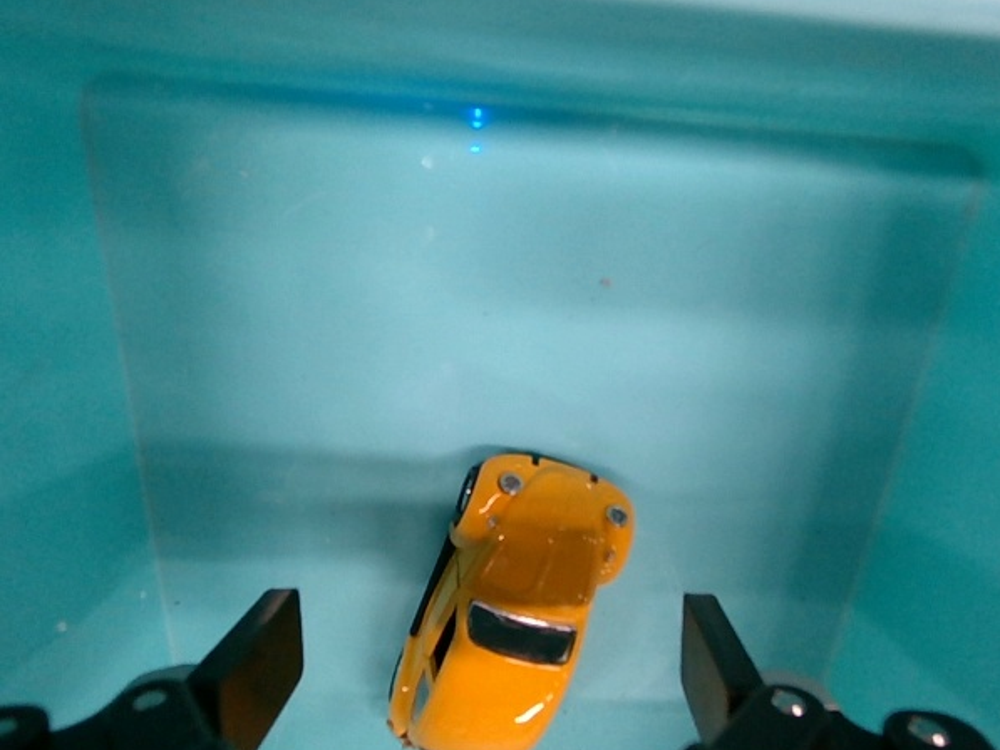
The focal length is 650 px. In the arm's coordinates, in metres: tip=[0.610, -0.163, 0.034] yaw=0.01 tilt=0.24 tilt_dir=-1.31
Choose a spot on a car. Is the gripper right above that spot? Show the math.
Car: pixel (511, 630)
Where the gripper would land: (497, 604)
Gap right in the image ≈ 0.004 m
Gap up in the image ≈ -0.007 m
Image right, in the arm's axes = (cos(yaw), sin(yaw)) = (cos(0.01), sin(0.01)) = (1.000, 0.010)
Image up, in the arm's axes = (-sin(yaw), cos(yaw)) = (-0.010, 1.000)
Move = gap right * image right + gap up * image up = 0.004 * (1.000, 0.010) + (-0.007) * (-0.010, 1.000) = (0.004, -0.007) m
Target = tip + move = (0.610, -0.163) + (0.004, -0.007) = (0.614, -0.170) m
Length of the move = sqrt(0.004^2 + (-0.007)^2) = 0.008 m
Lined up (within 0.02 m)? 0.008 < 0.02, so yes
